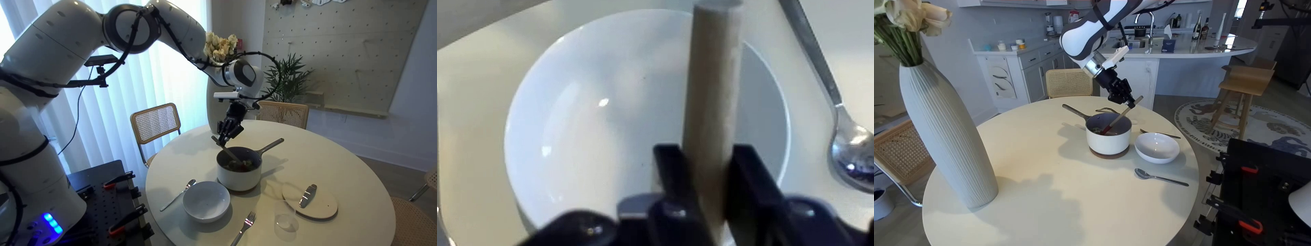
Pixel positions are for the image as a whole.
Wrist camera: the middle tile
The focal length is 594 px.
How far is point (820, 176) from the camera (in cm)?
38.6
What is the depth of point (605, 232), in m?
0.12
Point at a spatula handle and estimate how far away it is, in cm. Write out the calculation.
Pixel: (714, 79)
Edges: (684, 116), (736, 121)
Apparent size = √((736 - 684)² + (121 - 116)²) = 52 px
Real size ≈ 1.4 cm
Depth = focal length · real size / apparent size = 594 · 1.4 / 52 = 16.0 cm
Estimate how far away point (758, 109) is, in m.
0.39
